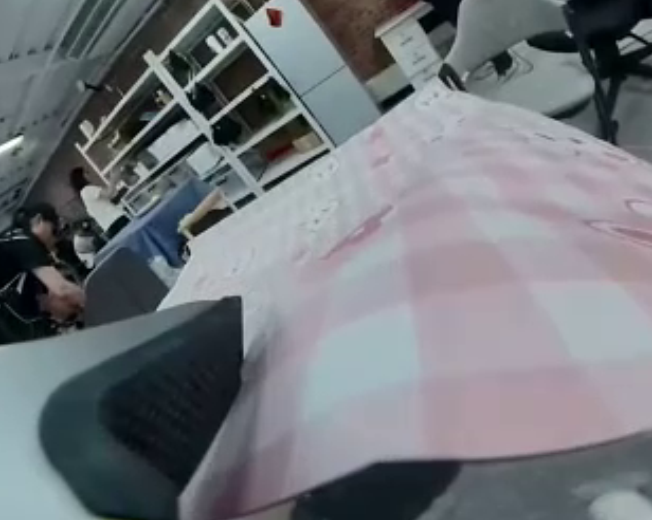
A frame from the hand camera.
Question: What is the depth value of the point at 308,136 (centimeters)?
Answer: 267.7 centimeters.

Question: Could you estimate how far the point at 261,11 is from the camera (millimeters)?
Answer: 1936 millimeters.

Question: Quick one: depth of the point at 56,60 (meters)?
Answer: 2.100 meters.

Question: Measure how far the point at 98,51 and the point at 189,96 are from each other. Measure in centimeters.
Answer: 142.8 centimeters.

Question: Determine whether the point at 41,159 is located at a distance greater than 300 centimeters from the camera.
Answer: Yes.

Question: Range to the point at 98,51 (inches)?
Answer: 95.9 inches.

